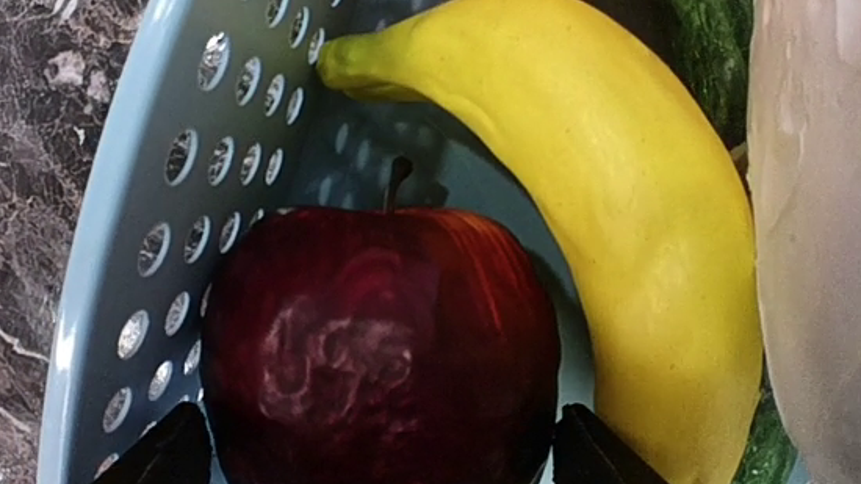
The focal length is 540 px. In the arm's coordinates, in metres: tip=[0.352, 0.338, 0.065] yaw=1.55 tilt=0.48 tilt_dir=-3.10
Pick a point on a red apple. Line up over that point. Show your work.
Red apple: at (382, 346)
Going straight down, the gripper lands at: (382, 436)
Error right in the picture: about 0.000 m
Error up in the picture: about 0.025 m
Picture right, in the arm's axes = (cos(yaw), sin(yaw)) = (cos(1.55), sin(1.55)) = (0.021, 1.000)
Picture up, in the arm's axes = (-sin(yaw), cos(yaw)) = (-1.000, 0.021)
Move = error right * picture right + error up * picture up = 0.000 * (0.021, 1.000) + 0.025 * (-1.000, 0.021) = (-0.025, 0.001) m
Goal = tip + move = (0.352, 0.338) + (-0.025, 0.001) = (0.327, 0.339) m
Distance to move = sqrt((-0.025)^2 + 0.001^2) = 0.025 m
Lined up to begin with (within 0.02 m)? 0.025 >= 0.02, so no
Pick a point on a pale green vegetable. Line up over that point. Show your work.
Pale green vegetable: at (824, 52)
Going straight down, the gripper lands at: (382, 436)
Error right in the picture: about 0.054 m
Error up in the picture: about 0.063 m
Picture right, in the arm's axes = (cos(yaw), sin(yaw)) = (cos(1.55), sin(1.55)) = (0.021, 1.000)
Picture up, in the arm's axes = (-sin(yaw), cos(yaw)) = (-1.000, 0.021)
Move = error right * picture right + error up * picture up = 0.054 * (0.021, 1.000) + 0.063 * (-1.000, 0.021) = (-0.062, 0.055) m
Goal = tip + move = (0.352, 0.338) + (-0.062, 0.055) = (0.290, 0.393) m
Distance to move = sqrt((-0.062)^2 + 0.055^2) = 0.083 m
Lined up to begin with (within 0.02 m)? 0.083 >= 0.02, so no
